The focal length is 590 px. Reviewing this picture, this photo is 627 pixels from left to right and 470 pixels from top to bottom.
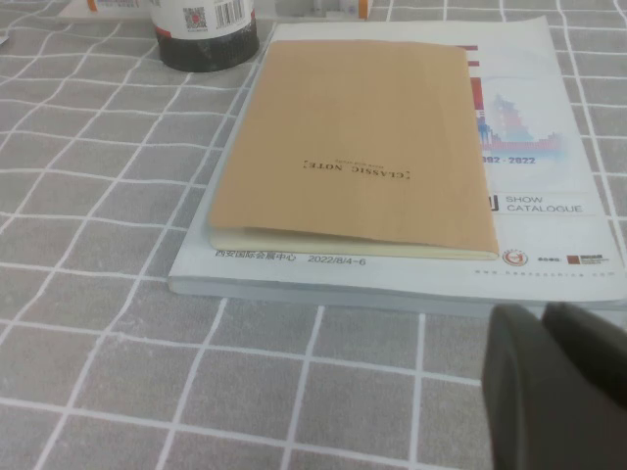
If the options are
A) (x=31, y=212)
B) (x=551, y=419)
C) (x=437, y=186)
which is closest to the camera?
(x=551, y=419)

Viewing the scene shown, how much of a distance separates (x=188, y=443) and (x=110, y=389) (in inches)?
1.84

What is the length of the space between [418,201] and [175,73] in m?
0.258

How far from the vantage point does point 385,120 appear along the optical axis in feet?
1.179

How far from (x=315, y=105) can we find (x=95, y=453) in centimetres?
23.5

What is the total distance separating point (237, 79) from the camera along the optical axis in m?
0.460

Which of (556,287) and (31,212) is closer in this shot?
(556,287)

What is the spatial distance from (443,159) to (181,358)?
0.179m

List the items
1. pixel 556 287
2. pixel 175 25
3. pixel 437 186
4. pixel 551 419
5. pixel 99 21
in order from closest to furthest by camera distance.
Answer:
pixel 551 419, pixel 556 287, pixel 437 186, pixel 175 25, pixel 99 21

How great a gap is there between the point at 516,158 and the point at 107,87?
31.0 centimetres

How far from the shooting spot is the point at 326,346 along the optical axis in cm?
26.9

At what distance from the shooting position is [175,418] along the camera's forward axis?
24.7cm

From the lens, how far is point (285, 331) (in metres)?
0.277

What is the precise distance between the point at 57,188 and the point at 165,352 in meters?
0.158

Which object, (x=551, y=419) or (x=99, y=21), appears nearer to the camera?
(x=551, y=419)

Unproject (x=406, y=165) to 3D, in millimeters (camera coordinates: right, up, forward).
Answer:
(56, 42, 328)

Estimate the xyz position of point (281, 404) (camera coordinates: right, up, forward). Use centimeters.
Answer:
(-1.0, -6.9, 24.9)

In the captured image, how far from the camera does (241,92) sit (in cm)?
44.4

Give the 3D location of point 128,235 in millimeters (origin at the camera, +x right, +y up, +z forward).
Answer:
(-99, 4, 334)

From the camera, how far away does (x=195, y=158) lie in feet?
1.263

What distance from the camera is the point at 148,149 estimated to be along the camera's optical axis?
397 millimetres

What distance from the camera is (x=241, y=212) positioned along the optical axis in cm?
29.7
